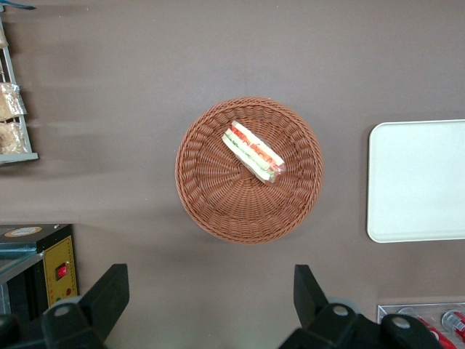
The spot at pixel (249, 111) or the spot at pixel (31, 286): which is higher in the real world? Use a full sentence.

Of the spot at pixel (249, 111) and the spot at pixel (31, 286), the spot at pixel (31, 286) is higher.

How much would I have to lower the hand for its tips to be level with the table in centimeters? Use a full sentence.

The tool tip's height over the table is 45.6 cm.

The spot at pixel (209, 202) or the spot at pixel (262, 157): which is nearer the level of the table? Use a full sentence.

The one that's lower is the spot at pixel (209, 202).

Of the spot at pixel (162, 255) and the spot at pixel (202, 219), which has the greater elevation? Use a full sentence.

The one that's higher is the spot at pixel (202, 219).

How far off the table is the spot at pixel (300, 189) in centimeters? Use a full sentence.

The spot at pixel (300, 189) is 2.5 cm above the table.

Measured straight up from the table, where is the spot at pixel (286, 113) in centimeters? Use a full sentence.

Relative to the table, the height of the spot at pixel (286, 113) is 5.6 cm.

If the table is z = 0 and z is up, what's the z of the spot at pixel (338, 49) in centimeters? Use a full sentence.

Relative to the table, the height of the spot at pixel (338, 49) is 0.0 cm.

